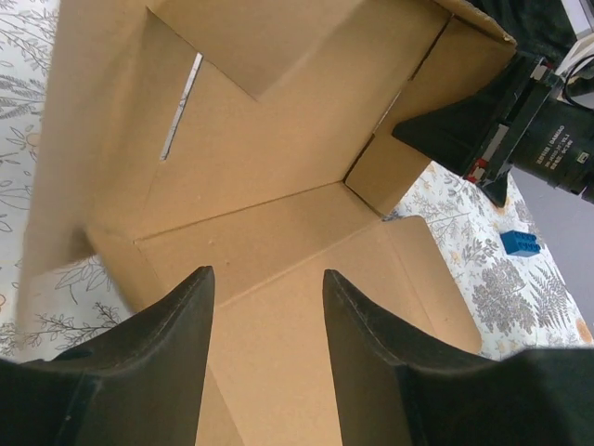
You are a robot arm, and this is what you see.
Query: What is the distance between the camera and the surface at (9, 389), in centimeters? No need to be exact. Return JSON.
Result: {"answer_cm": 4}
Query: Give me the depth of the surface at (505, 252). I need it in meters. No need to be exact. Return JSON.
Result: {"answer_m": 0.59}
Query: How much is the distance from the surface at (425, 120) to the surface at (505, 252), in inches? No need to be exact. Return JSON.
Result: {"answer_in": 13}
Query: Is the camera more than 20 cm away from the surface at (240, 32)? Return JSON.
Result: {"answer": false}
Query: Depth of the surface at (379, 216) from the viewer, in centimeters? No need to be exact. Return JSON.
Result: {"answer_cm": 43}
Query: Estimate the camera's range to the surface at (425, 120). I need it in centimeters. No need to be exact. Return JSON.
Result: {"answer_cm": 36}
